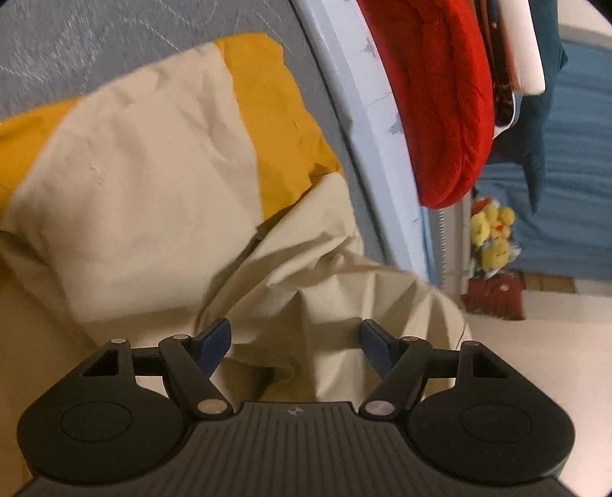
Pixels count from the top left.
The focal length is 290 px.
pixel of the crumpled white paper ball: not in this picture
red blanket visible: yes
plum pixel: not in the image
